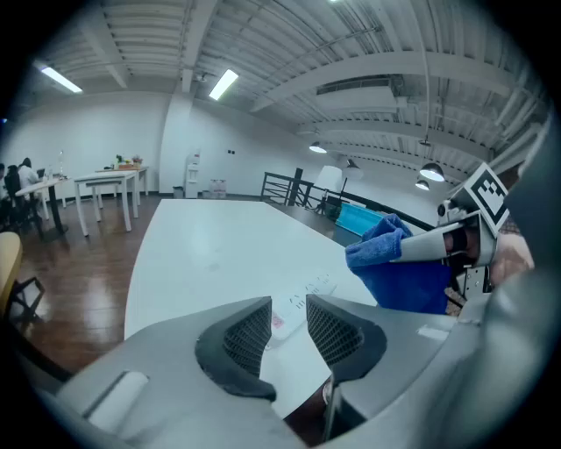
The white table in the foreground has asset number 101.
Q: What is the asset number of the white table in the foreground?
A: The white table's asset number is 101.
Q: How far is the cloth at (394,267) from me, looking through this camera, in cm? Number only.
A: 12
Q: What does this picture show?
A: A wide-angle view from a gripper over a white table in a large room with a wooden floor, with another gripper holding a blue cloth on the right.
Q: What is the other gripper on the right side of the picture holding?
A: It is holding a blue cloth.
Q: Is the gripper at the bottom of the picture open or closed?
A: Open
